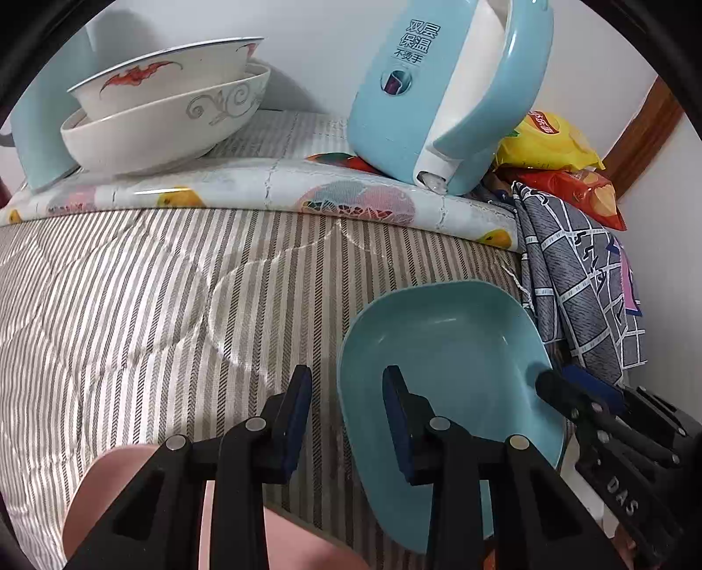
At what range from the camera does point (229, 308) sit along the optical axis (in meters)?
0.14

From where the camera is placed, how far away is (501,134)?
0.12 metres

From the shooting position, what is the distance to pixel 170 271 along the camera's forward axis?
0.14 m

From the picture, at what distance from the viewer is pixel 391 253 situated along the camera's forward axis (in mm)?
183

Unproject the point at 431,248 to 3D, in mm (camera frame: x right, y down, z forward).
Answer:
(64, -43, 196)

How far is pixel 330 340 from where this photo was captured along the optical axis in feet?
0.48

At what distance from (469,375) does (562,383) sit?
6.0 cm

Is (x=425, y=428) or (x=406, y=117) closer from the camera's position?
(x=425, y=428)

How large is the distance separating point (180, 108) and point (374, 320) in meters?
0.17

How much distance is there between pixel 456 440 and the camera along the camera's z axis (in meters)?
0.07

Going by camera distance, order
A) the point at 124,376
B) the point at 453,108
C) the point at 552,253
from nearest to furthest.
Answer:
1. the point at 124,376
2. the point at 453,108
3. the point at 552,253

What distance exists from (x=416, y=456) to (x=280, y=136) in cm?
27.6

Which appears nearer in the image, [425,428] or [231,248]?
[425,428]

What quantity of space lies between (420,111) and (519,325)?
0.540 feet

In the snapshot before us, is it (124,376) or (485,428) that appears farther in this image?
(485,428)

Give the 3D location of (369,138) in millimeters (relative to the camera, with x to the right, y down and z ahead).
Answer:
(19, -140, 195)

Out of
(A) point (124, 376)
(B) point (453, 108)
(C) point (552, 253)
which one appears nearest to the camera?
(A) point (124, 376)

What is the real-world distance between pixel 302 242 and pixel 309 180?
0.04 m

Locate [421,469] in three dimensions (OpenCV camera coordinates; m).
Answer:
(0.021, 0.045, 0.062)

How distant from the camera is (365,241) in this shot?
0.599 feet

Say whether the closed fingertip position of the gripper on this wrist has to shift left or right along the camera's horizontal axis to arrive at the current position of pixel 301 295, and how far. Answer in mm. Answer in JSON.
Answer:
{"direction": "left", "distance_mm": 26}

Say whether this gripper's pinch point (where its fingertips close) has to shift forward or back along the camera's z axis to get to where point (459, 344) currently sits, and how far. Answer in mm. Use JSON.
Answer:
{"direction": "forward", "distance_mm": 24}

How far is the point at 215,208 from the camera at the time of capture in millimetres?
165

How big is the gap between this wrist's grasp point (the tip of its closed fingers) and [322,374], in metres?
0.01

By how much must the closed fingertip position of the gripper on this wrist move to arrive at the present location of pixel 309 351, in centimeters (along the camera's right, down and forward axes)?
(-1.9, -1.0, 0.9)

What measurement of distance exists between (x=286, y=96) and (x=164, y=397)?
330mm

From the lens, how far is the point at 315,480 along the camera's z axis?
0.11 metres
